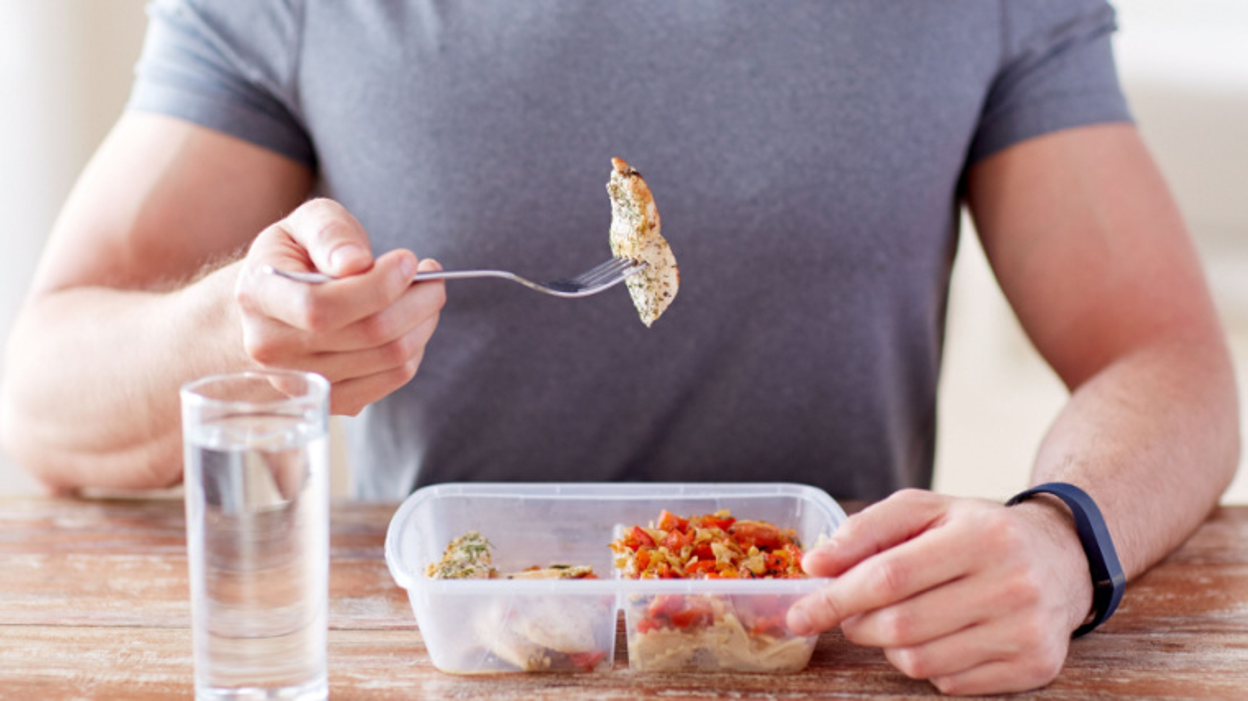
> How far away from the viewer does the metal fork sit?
about 0.84 m
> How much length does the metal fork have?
about 0.18 m
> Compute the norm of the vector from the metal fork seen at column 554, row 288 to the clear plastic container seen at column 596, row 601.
about 0.15 m
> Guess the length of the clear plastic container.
about 0.19 m
